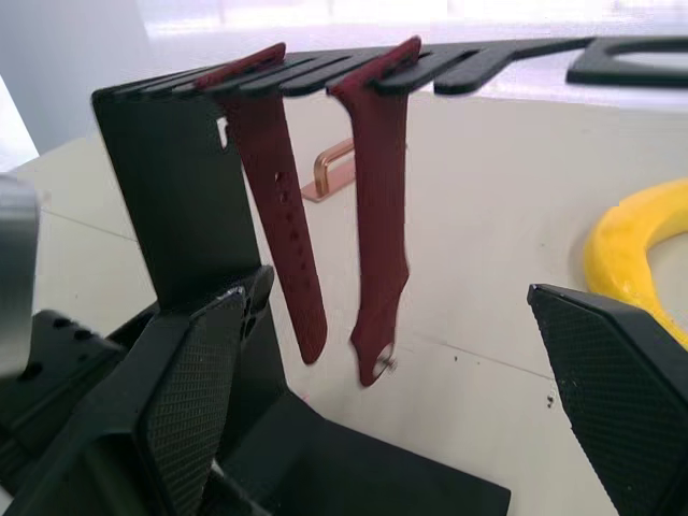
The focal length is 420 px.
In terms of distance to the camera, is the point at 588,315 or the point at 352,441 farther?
the point at 352,441

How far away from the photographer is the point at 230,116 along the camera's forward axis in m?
0.086

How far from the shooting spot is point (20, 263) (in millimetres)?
73

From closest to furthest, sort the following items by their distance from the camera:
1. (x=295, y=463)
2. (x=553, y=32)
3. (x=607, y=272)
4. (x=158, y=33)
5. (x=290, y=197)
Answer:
1. (x=290, y=197)
2. (x=295, y=463)
3. (x=607, y=272)
4. (x=553, y=32)
5. (x=158, y=33)

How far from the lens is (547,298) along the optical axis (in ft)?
0.310

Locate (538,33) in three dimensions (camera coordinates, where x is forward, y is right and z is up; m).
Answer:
(0.563, 0.257, 0.293)

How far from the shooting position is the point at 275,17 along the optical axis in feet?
2.340

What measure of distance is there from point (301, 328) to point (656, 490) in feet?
0.282

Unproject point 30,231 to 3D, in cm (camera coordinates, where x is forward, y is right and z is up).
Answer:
(7.4, -5.4, 0.4)

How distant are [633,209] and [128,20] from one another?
0.928 meters

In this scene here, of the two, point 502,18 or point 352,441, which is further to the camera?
point 502,18

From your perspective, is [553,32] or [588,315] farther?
[553,32]

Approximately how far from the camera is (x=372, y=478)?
184 millimetres

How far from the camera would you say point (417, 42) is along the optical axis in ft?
0.262

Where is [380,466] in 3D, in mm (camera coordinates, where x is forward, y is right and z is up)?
(188, 16, -92)

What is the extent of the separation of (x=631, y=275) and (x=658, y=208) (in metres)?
0.072

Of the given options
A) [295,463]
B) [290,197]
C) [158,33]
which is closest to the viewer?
[290,197]

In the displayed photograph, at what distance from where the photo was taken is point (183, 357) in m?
0.067

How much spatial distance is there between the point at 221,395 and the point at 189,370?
0.057ft

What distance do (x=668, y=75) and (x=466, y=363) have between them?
0.199 meters

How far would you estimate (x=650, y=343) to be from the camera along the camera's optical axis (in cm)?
6.7

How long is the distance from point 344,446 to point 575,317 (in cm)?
14.3

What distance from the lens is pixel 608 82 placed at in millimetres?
50
